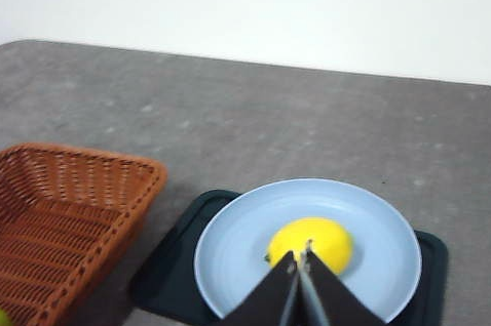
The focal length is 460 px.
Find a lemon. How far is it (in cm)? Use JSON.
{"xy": [330, 241], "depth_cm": 38.8}
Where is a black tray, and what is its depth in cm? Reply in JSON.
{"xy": [163, 288], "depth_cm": 41.7}
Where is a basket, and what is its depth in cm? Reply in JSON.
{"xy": [54, 211], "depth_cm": 49.7}
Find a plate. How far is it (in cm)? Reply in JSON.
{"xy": [383, 272], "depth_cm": 41.7}
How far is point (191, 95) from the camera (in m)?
0.730
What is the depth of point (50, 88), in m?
0.761
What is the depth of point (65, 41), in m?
0.935
